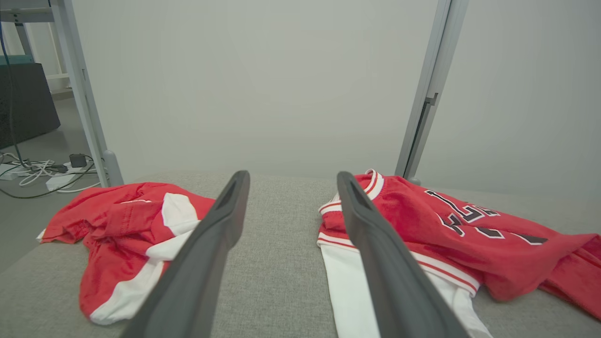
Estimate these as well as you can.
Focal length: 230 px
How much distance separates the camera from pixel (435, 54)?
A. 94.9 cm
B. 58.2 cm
B

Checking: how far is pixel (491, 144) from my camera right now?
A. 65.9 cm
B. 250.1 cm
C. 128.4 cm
A

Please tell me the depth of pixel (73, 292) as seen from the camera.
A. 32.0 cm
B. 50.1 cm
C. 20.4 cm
C

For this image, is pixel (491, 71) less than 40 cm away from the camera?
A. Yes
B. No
B

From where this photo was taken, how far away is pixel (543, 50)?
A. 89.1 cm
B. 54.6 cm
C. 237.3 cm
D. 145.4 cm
B

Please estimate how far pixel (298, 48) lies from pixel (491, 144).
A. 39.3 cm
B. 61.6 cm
B

